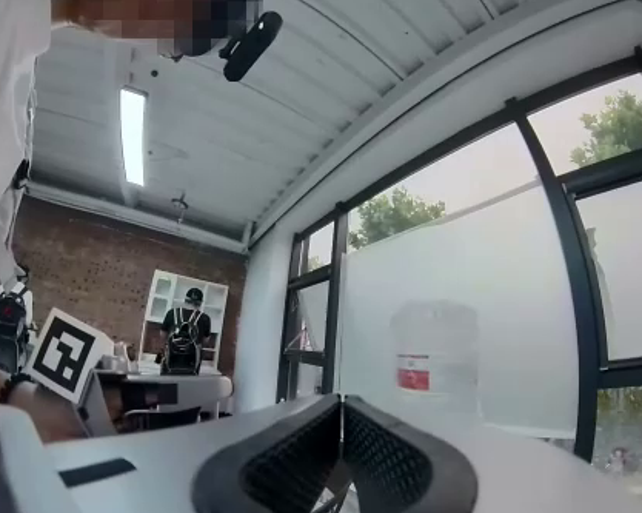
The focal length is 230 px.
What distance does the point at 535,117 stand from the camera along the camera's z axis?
96.9cm

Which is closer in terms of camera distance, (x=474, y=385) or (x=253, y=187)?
(x=474, y=385)

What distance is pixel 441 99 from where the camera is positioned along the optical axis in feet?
3.989

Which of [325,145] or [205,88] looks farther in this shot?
[325,145]

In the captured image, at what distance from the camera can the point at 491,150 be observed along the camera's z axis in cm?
119.8

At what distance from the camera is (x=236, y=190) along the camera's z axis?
2.776 m

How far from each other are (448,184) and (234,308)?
3.233 meters

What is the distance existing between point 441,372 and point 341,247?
171.8 cm

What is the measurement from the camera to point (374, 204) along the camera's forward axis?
2.058 m

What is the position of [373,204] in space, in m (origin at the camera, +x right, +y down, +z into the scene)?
(0.472, -0.485, 2.081)

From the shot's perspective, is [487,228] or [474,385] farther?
[487,228]

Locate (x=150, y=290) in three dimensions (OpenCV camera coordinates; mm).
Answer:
(-2351, 412, 2831)

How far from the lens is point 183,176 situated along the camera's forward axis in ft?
8.350

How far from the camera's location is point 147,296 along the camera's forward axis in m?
2.785

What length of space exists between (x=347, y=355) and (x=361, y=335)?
0.742 ft

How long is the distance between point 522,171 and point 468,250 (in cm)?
55.5

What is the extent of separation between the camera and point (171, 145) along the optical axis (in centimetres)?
209.8

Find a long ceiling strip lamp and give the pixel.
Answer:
(134,133)
